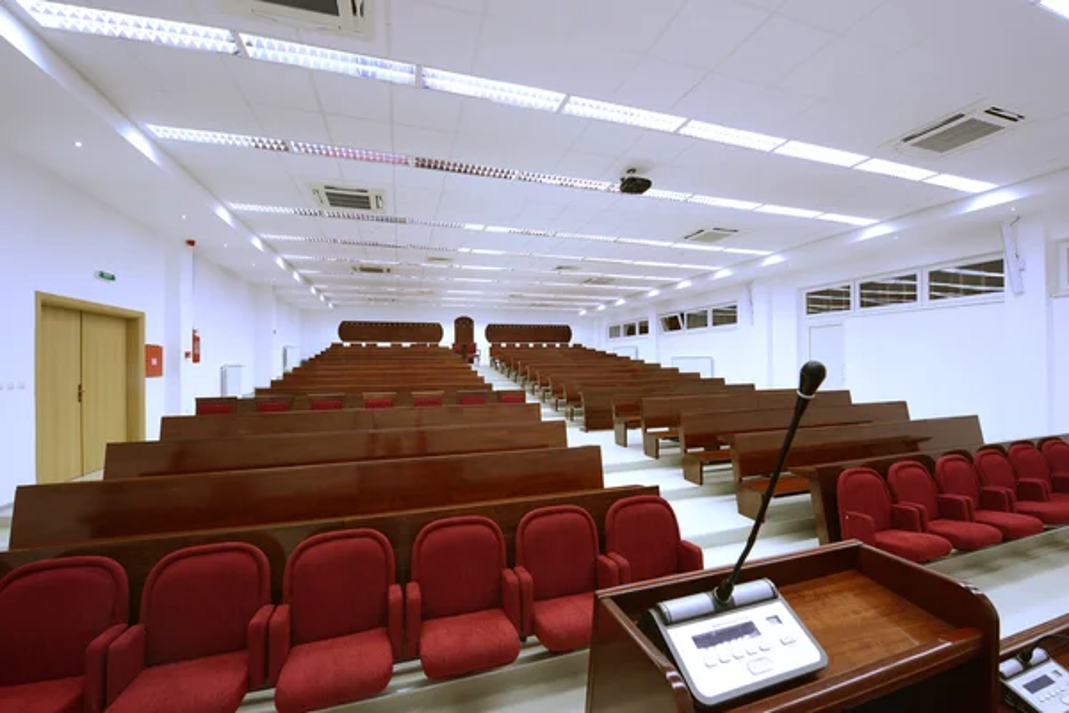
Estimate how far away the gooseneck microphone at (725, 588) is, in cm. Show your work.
Edges: (817, 361), (715, 602)
Real size across the view ≈ 40.6 cm
Size in pixels = sqrt((817 - 715)^2 + (602 - 361)^2) = 262 px
Focal length ≈ 440 px
Depth = focal length * real size / size in pixels = 440 * 40.6 / 262 = 68.2 cm
